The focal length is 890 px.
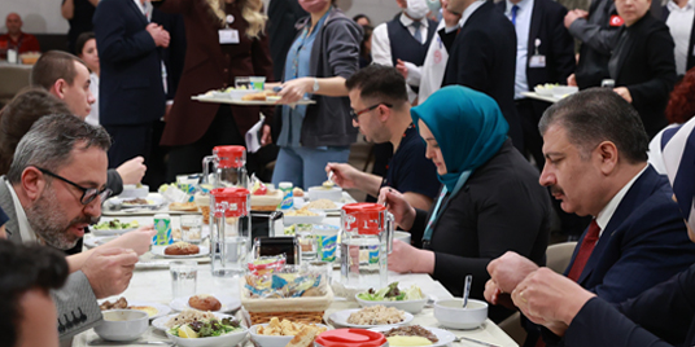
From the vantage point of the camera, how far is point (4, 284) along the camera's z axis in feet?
3.21

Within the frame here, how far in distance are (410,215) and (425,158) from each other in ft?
1.01

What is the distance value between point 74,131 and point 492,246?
1.41m

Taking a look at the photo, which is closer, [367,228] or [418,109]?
[367,228]

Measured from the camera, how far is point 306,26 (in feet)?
17.5

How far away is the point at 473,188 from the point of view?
316cm

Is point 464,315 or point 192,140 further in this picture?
point 192,140

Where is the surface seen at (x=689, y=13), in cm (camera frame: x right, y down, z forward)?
(246, -115, 644)

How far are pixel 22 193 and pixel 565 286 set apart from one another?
1.56m

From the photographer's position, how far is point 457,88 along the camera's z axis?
11.0 ft

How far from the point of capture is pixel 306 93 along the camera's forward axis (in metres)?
5.07

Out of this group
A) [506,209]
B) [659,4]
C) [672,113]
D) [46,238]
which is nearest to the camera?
[46,238]

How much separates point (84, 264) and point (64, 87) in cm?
224

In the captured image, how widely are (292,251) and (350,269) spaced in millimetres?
184

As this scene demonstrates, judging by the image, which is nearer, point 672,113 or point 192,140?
point 672,113

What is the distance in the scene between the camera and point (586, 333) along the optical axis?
6.23 ft

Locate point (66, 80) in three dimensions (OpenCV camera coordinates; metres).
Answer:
(-1.34, -0.44, 4.30)

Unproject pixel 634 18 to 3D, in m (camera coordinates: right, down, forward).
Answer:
(1.80, -0.97, 5.61)

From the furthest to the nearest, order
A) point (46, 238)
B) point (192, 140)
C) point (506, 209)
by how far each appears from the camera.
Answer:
point (192, 140)
point (506, 209)
point (46, 238)

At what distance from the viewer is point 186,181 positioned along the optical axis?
4.66 m

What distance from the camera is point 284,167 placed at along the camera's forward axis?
213 inches

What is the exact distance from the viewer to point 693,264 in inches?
83.8

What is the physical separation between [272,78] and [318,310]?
3763mm
